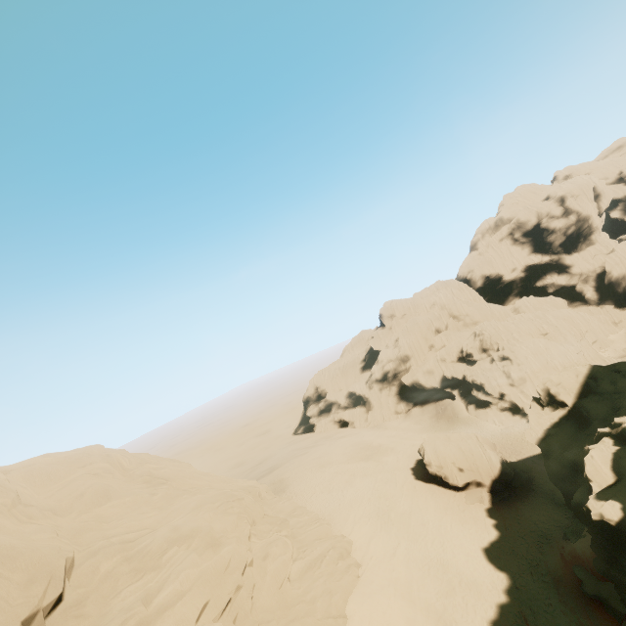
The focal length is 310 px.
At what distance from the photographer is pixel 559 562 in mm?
23797

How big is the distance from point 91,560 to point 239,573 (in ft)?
24.4

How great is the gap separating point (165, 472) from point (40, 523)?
1227 cm

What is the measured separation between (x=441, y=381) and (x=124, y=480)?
2350 inches

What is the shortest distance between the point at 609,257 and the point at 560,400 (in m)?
73.4

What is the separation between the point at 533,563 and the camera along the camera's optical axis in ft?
82.7

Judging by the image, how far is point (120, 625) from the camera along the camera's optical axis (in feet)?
41.3

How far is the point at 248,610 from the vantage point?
17031mm

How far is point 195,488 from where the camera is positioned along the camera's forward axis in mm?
27984

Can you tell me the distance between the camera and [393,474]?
139ft

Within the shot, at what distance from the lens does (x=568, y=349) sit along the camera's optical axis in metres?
53.6

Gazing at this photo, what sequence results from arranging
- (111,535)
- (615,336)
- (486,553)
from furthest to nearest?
(615,336) > (486,553) > (111,535)

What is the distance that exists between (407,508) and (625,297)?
283 ft

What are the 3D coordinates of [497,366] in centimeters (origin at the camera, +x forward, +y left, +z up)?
(5612, -3306, -956)

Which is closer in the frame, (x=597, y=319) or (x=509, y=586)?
(x=509, y=586)

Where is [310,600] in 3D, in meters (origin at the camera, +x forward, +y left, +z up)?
(21.33, 0.17, -19.56)

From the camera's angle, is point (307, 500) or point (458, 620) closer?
point (458, 620)

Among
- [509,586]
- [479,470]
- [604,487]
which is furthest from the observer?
[479,470]

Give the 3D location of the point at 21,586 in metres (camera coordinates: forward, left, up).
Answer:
(12.36, 11.53, -10.80)

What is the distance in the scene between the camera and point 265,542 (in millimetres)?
22609

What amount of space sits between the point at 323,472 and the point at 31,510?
37.4 meters

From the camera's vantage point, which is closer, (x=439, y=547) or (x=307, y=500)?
(x=439, y=547)

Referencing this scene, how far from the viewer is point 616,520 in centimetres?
1456
